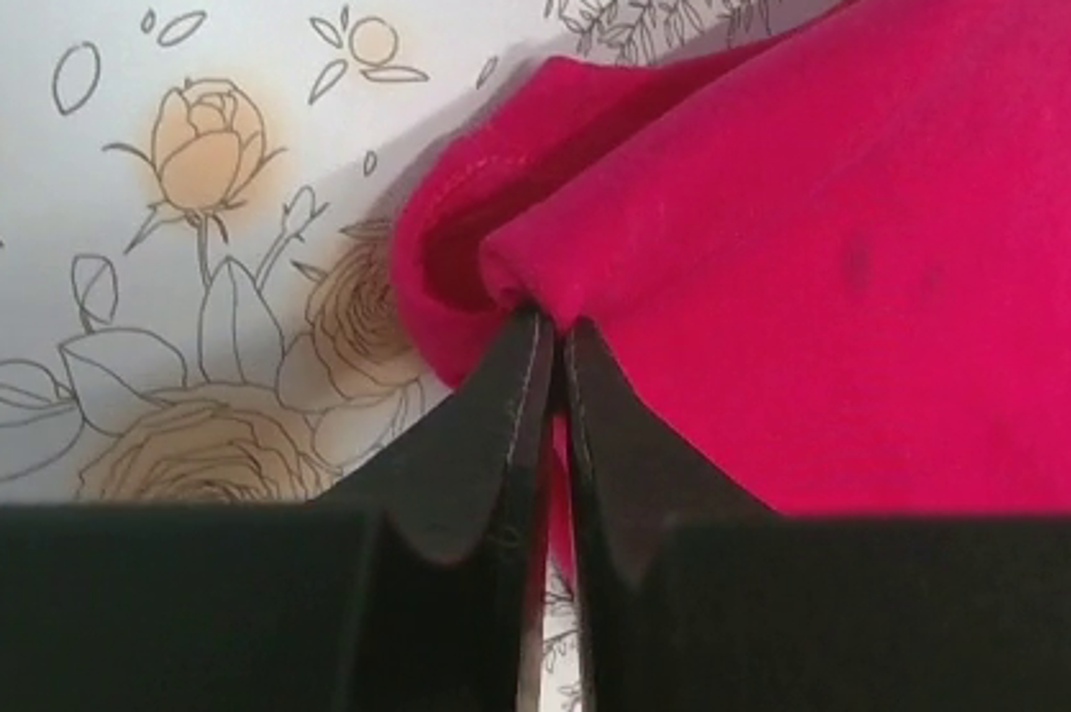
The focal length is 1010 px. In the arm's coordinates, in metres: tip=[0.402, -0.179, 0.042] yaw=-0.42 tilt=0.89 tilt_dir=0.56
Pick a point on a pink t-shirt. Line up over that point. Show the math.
Pink t-shirt: pixel (931, 252)
Going straight down, the gripper lands at: (464, 293)
Offset right in the image ~ 0.102 m
Offset up in the image ~ -0.002 m
Image right, in the arm's axes = (cos(yaw), sin(yaw)) = (cos(-0.42), sin(-0.42)) = (0.913, -0.408)
Image up, in the arm's axes = (-sin(yaw), cos(yaw)) = (0.408, 0.913)
Move = offset right * image right + offset up * image up = 0.102 * (0.913, -0.408) + (-0.002) * (0.408, 0.913) = (0.092, -0.043) m
New position = tip + move = (0.402, -0.179) + (0.092, -0.043) = (0.494, -0.222) m
Distance to move = sqrt(0.092**2 + (-0.043)**2) = 0.102 m
Lined up before moving (within 0.02 m)? 0.102 >= 0.02, so no
